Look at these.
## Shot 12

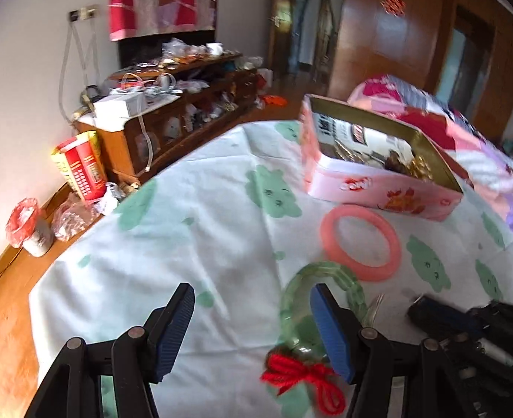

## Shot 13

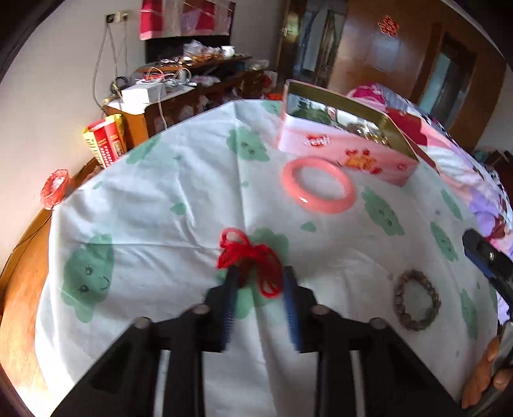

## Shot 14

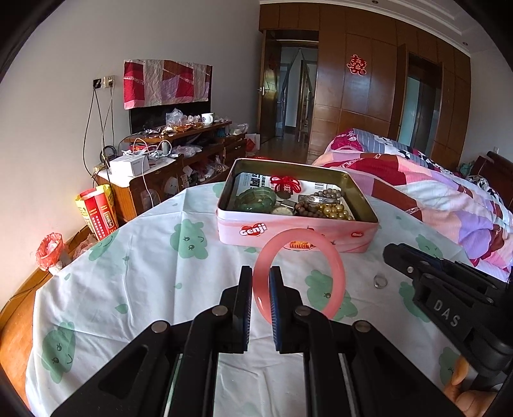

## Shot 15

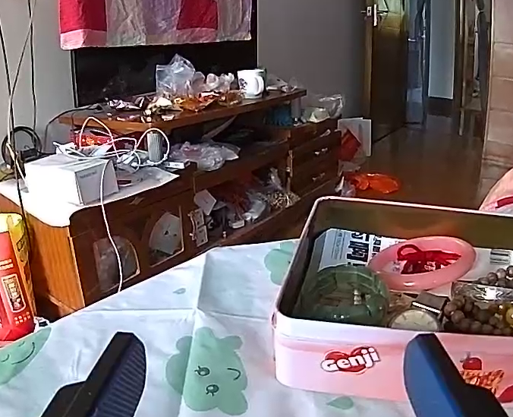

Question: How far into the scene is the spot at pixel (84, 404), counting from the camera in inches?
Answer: 3.2 inches.

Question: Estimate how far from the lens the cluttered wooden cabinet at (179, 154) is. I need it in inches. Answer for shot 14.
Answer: 44.9 inches.

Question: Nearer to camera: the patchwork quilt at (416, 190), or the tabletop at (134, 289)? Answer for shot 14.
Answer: The tabletop.

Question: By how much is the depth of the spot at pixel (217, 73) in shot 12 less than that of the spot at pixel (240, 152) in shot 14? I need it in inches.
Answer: 20.3 inches.

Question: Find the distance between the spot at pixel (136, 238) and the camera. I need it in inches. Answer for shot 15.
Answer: 47.9 inches.

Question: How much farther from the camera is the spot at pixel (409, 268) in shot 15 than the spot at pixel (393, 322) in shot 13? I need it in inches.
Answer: 8.2 inches.

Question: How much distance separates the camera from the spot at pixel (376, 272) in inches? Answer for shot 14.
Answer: 7.9 inches.

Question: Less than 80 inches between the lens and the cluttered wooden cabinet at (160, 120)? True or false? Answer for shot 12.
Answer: True.

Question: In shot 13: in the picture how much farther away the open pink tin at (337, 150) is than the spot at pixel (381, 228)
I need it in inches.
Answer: 1.4 inches.

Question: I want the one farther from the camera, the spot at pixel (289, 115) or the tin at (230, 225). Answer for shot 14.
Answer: The spot at pixel (289, 115).

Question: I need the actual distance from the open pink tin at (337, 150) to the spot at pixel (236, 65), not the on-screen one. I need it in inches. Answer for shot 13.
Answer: 64.2 inches.

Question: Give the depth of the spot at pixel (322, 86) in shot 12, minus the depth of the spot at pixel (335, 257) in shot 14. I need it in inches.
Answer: 118.1 inches.

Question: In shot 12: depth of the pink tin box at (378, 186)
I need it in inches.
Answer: 7.4 inches.

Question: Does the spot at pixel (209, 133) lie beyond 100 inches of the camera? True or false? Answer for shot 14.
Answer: False.

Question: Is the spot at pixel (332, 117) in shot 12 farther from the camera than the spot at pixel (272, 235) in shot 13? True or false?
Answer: True.

